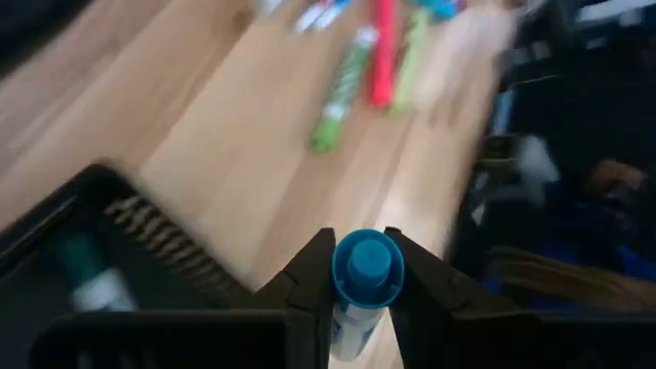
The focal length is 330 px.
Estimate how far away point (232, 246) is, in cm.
22.1
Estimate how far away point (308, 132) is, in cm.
26.0
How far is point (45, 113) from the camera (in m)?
0.157
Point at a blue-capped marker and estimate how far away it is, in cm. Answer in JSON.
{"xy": [367, 257], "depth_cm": 7.7}
